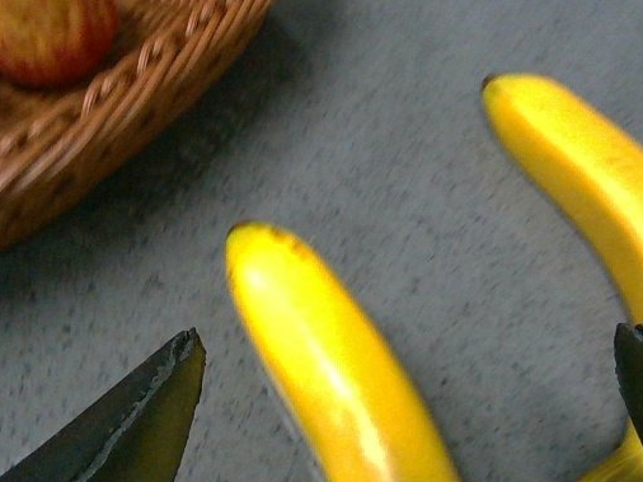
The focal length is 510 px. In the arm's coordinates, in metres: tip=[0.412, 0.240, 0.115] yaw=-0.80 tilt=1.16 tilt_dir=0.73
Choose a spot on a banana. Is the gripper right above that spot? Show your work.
Banana: pixel (358, 411)
Where the gripper would land: (363, 418)
Offset right in the image ≈ -0.001 m
Offset up in the image ≈ 0.002 m
Image right, in the arm's axes = (cos(yaw), sin(yaw)) = (cos(-0.80), sin(-0.80)) = (0.697, -0.717)
Image up, in the arm's axes = (-sin(yaw), cos(yaw)) = (0.717, 0.697)
Move = offset right × image right + offset up × image up = -0.001 × (0.697, -0.717) + 0.002 × (0.717, 0.697) = (0.001, 0.002) m
New position = tip + move = (0.412, 0.240) + (0.001, 0.002) = (0.413, 0.242) m
Distance to move = √(0.001² + 0.002²) = 0.002 m
Lined up (within 0.02 m)? 0.002 < 0.02, so yes
